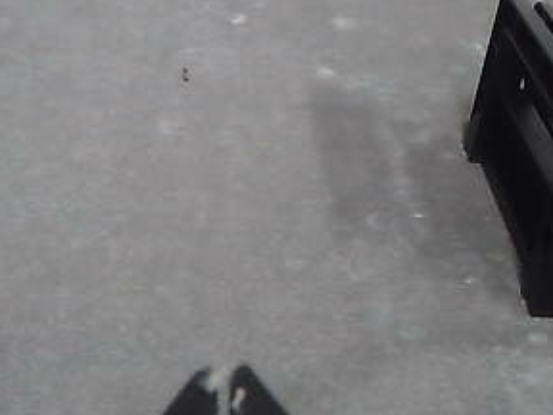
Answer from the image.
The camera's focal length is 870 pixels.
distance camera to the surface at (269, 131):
42 centimeters.
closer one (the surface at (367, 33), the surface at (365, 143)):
The surface at (365, 143).
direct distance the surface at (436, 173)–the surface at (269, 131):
8 centimeters.
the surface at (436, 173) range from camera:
40 centimeters.
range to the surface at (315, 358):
29 centimeters.
